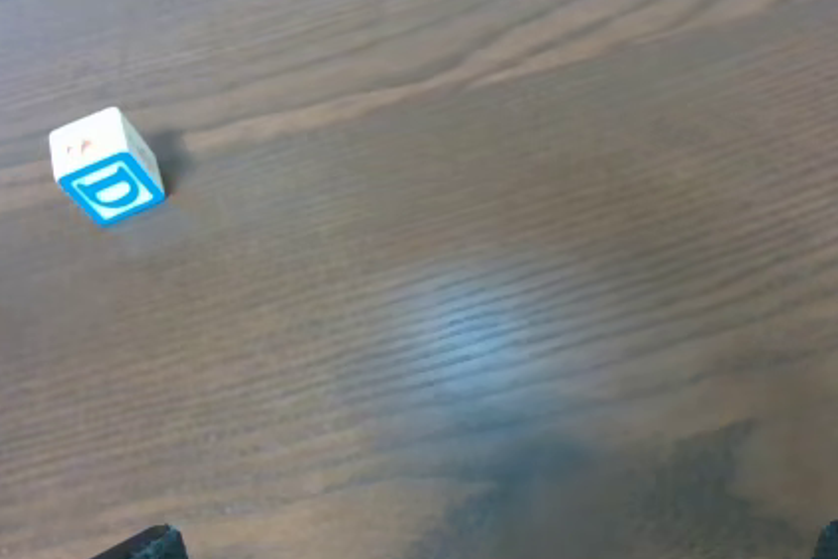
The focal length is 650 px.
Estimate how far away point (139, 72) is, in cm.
32.5
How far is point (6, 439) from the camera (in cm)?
22.5
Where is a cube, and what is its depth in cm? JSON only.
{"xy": [107, 175], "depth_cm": 25.4}
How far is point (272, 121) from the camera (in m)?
0.29
